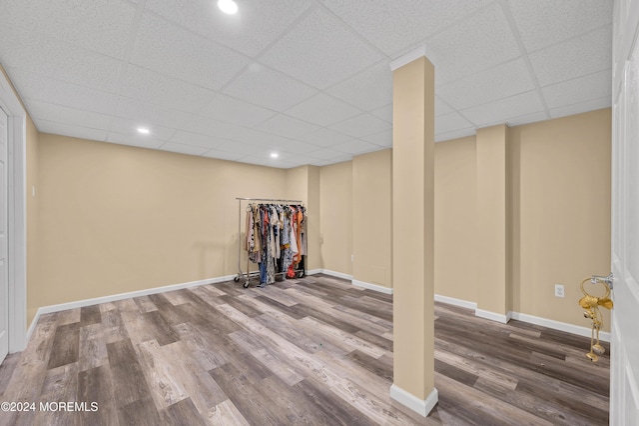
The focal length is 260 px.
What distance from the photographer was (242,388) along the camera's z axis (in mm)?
1905

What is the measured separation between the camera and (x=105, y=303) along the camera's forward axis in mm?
3676

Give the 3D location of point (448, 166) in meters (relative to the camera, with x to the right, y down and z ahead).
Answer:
(1.80, -0.65, 3.67)

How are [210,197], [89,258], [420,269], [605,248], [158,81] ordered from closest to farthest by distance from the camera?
1. [420,269]
2. [158,81]
3. [605,248]
4. [89,258]
5. [210,197]

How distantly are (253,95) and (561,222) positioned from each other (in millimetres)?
3385

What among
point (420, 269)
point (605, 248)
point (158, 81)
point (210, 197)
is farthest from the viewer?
point (210, 197)

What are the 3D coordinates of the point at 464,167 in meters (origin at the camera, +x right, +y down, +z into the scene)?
(1.94, -0.61, 3.53)

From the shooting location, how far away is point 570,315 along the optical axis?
9.05 ft

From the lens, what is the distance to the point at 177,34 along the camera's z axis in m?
1.55

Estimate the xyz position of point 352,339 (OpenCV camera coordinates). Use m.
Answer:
(0.34, 1.27, 2.65)

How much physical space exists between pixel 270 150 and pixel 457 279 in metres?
3.35

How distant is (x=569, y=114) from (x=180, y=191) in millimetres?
5244

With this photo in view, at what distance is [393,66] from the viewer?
1.83 metres

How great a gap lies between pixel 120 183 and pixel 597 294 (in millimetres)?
5921

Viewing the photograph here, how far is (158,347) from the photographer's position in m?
2.48

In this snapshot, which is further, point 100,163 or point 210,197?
point 210,197

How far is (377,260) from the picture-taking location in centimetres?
438

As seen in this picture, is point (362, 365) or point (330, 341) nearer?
point (362, 365)

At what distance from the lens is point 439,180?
375 cm

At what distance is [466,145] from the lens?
138 inches

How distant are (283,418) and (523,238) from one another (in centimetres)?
309

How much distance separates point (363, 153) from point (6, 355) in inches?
186

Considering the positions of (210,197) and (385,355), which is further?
(210,197)
